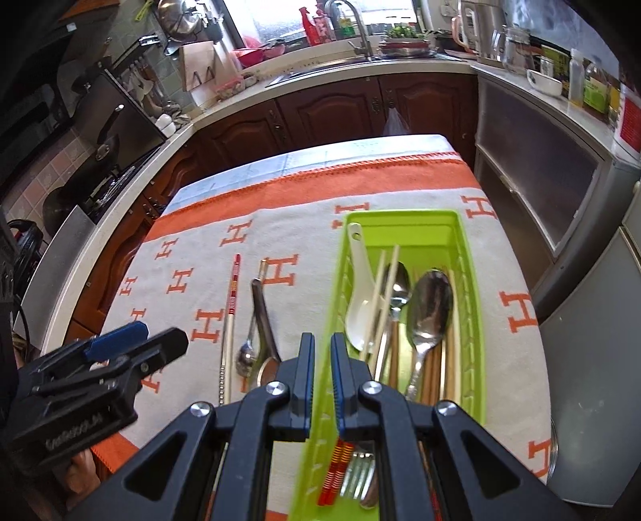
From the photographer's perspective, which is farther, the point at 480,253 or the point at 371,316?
the point at 480,253

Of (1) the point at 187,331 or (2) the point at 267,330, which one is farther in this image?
(1) the point at 187,331

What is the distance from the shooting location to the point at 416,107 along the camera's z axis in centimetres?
68.2

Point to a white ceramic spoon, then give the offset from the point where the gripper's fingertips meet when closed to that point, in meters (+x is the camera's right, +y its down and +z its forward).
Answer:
(359,297), offset (0.033, -0.017, 0.094)

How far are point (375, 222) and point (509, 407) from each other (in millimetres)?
221

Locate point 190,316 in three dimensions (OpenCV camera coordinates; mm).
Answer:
(-173, 52, 287)

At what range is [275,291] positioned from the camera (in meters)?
0.272

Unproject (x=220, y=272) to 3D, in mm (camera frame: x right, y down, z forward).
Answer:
(-139, -5, 316)

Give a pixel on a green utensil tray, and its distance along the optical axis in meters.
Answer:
[467, 289], 0.180 meters

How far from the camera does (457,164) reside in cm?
32.2

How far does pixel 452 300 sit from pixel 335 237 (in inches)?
6.28

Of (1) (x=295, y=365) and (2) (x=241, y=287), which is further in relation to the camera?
(2) (x=241, y=287)

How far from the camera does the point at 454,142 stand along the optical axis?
768mm

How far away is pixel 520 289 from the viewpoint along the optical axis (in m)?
0.190

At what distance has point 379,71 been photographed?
22.96 inches

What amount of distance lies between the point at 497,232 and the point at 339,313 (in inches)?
8.47

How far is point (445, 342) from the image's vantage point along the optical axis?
184mm

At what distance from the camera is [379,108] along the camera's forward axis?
0.704 meters

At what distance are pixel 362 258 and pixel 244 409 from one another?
0.184 meters
